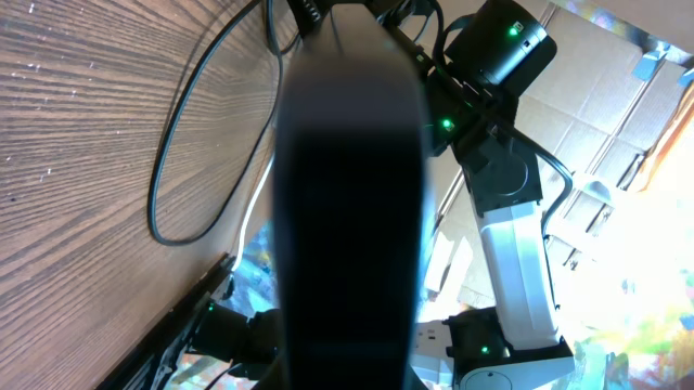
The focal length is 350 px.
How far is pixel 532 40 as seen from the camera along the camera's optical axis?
27.4cm

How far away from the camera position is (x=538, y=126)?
36.31 inches

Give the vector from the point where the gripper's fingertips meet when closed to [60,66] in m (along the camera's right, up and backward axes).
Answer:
(-0.115, 0.086, -0.044)

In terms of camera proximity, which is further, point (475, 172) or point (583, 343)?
point (583, 343)

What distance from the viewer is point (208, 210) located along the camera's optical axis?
407mm

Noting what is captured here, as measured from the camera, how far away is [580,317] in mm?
1070

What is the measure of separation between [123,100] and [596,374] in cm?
145.8

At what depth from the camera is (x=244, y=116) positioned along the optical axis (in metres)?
0.386

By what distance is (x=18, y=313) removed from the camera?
0.582 feet

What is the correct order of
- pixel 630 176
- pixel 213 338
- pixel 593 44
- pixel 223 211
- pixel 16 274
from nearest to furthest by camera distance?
1. pixel 213 338
2. pixel 16 274
3. pixel 223 211
4. pixel 593 44
5. pixel 630 176

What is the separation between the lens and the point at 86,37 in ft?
0.478

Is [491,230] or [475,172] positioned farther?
[491,230]

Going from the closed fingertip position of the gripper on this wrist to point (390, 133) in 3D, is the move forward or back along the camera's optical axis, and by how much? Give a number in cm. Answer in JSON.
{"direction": "back", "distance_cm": 4.8}

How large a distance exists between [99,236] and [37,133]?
9.3cm

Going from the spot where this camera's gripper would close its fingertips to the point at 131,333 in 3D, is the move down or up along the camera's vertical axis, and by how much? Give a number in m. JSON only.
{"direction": "down", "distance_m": 0.099}

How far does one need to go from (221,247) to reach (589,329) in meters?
1.133

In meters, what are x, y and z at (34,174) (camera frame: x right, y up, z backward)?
(-0.135, 0.009, -0.150)

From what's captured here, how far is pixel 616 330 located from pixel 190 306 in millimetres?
1236

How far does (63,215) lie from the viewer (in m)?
0.177

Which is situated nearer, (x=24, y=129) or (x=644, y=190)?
(x=24, y=129)

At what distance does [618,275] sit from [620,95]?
51.6 centimetres

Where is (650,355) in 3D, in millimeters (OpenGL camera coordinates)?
(945, -501, -1091)

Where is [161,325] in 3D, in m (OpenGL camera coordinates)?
(-0.215, -0.149, -0.400)

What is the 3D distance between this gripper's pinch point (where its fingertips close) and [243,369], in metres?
0.384

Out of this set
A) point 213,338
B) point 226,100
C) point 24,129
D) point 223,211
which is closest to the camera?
point 213,338

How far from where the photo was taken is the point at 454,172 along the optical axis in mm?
971

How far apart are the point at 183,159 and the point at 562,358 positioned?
0.398m
